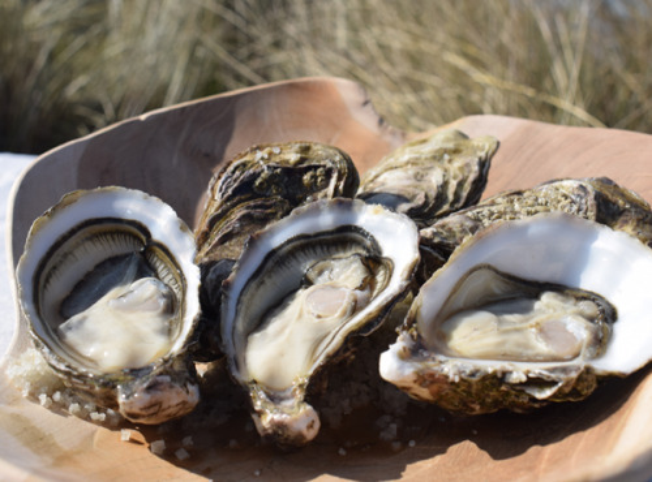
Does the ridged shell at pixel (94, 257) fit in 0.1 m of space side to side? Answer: yep
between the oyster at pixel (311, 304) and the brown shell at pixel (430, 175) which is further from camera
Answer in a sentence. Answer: The brown shell is further away.
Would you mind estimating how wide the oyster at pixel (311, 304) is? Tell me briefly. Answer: roughly 0.051 m
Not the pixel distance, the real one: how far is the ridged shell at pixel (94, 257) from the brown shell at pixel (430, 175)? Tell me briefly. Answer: Around 0.146 m.
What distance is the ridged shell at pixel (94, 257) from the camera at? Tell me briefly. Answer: 0.433 m from the camera.
